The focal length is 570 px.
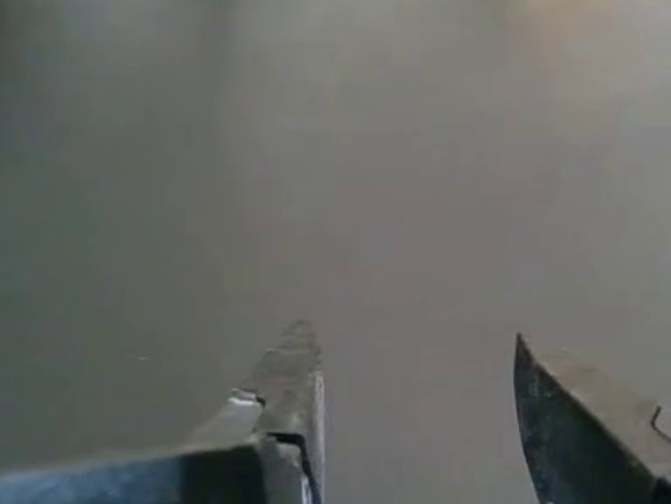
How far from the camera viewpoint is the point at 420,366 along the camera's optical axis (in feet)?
0.94

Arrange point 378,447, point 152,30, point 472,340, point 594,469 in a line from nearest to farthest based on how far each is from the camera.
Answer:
point 594,469 → point 378,447 → point 472,340 → point 152,30

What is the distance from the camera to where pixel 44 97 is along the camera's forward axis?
0.39 meters

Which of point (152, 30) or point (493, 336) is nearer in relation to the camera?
point (493, 336)

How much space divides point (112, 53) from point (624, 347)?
388mm

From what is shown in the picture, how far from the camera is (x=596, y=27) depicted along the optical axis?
43.8cm

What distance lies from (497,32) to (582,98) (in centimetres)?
8.9

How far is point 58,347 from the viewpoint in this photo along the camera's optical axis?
297 millimetres

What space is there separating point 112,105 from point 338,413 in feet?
0.84

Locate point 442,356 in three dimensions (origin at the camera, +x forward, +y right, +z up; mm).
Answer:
(290, 56, -54)

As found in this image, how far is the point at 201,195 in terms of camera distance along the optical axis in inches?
13.74

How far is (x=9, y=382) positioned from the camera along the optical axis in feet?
0.94

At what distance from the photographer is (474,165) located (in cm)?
36.1

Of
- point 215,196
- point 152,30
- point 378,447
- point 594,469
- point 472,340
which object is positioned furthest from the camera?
point 152,30

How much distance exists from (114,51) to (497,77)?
27.4 centimetres

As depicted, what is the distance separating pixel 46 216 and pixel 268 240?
0.13 m

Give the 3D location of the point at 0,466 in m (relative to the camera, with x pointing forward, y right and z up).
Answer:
(0.266, -0.150, -0.097)

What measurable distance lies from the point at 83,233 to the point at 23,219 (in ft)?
0.12

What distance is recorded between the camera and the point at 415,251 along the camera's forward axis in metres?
0.33

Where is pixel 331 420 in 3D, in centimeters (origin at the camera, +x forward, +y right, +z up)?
(27.3, -0.1, -8.2)

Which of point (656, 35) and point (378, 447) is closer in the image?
point (378, 447)

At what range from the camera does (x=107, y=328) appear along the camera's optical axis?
11.91 inches

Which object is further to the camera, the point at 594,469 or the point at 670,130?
the point at 670,130
